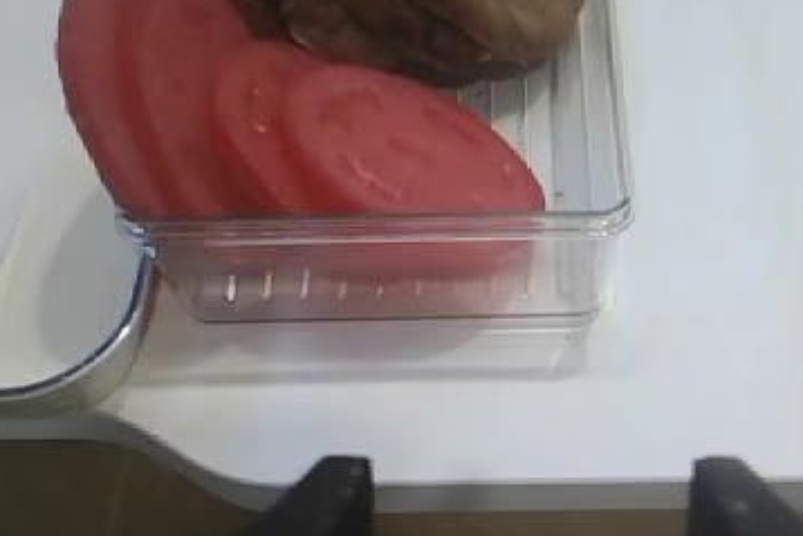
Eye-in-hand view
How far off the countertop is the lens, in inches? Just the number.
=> 10.4
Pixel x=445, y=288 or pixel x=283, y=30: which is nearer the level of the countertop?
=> pixel x=445, y=288
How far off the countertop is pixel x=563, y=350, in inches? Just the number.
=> 0.0
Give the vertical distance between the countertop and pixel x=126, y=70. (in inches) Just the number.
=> 3.0
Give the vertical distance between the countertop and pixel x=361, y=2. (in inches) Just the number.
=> 1.8
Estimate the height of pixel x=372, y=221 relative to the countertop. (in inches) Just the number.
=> 2.0
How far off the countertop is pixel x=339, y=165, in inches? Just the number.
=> 1.9
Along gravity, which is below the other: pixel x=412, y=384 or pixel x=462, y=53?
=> pixel x=412, y=384
